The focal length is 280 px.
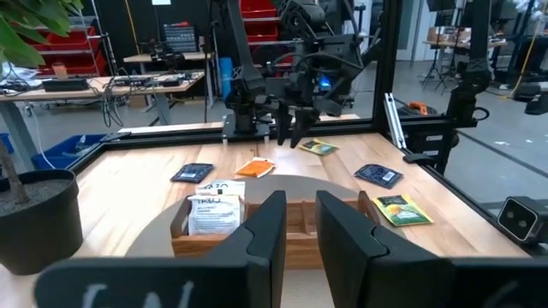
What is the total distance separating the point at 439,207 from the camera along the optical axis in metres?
0.44

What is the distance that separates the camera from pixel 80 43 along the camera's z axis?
3.54 m

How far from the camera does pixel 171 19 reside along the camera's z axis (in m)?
3.71

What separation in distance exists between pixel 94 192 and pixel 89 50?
3948mm

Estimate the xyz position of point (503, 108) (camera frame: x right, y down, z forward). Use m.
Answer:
(3.126, -0.665, 3.779)

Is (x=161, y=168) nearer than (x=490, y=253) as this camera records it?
No

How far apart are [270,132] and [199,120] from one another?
2756 millimetres

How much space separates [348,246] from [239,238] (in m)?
0.03

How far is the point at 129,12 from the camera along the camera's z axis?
11.966 feet

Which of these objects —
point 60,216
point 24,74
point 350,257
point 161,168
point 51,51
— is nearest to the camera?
point 350,257

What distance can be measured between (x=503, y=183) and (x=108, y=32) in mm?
4702

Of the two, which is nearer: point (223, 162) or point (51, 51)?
point (223, 162)

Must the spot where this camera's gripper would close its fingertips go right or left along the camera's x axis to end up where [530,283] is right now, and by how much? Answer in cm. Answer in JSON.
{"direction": "right", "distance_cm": 2.2}

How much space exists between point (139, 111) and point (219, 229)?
385.0 cm

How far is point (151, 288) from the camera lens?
0.04m

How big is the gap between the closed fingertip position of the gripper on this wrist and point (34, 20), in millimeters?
324

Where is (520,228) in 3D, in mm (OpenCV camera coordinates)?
(313, 93, 352)

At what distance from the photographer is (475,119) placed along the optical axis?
760 millimetres

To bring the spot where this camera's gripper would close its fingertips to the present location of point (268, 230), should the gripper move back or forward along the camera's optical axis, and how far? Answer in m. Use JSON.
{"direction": "back", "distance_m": 0.038}

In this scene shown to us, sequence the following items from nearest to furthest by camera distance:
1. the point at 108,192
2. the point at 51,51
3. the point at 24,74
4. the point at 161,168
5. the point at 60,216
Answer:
1. the point at 60,216
2. the point at 108,192
3. the point at 161,168
4. the point at 24,74
5. the point at 51,51

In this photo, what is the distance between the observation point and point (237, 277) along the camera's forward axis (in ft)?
0.11

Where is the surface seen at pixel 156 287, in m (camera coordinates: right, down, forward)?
(-0.015, 0.017, 0.035)

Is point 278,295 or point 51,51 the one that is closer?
point 278,295

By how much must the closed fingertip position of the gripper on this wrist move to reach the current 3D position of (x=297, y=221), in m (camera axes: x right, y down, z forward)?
(0.019, 0.070, 0.273)

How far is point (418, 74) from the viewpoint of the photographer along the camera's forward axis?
4649mm

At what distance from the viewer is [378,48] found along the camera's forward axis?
661 millimetres

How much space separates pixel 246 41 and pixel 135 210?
0.45 m
